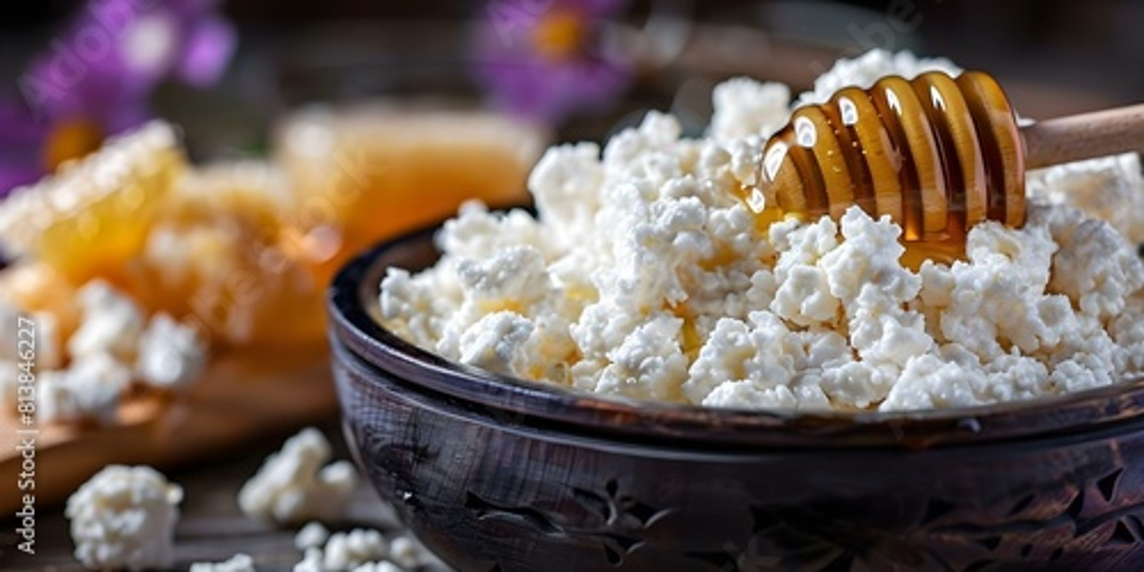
The overall length of the cottage cheese @ (298, 483) works out to 2 cm.
The distance between the lens and the cottage cheese @ (298, 483) is 41 cm.
